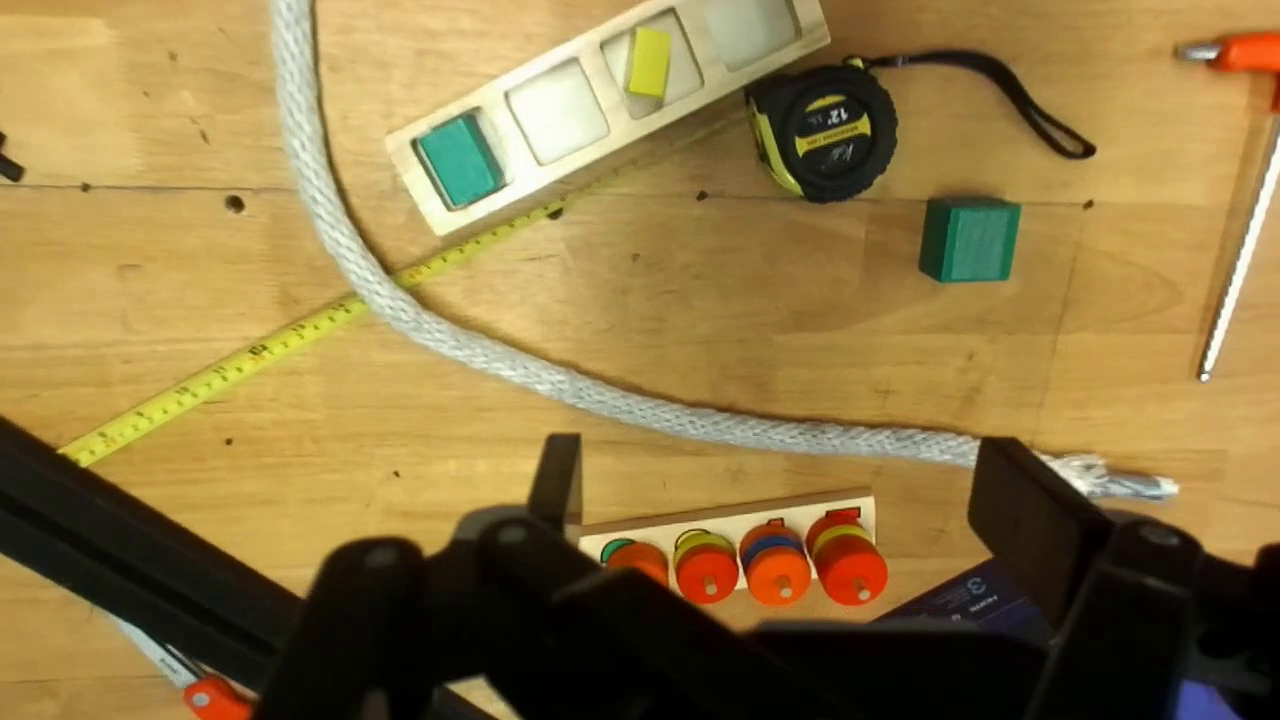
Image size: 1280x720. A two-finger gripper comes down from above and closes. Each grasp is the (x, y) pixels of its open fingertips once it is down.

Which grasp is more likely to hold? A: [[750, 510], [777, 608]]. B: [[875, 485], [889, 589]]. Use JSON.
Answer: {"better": "A", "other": "slips"}

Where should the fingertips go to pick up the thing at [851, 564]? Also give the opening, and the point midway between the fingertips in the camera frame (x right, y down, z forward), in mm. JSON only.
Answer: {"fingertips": [[699, 607], [730, 501]], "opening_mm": 78, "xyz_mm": [43, 118, 447]}

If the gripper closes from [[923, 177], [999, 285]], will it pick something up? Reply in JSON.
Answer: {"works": true}

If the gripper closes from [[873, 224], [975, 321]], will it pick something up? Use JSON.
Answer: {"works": false, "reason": "slips"}

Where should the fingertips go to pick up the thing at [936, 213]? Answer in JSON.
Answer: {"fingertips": [[902, 189], [1011, 281]]}

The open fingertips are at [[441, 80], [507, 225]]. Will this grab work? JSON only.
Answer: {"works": true}

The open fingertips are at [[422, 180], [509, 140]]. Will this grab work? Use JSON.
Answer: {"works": true}

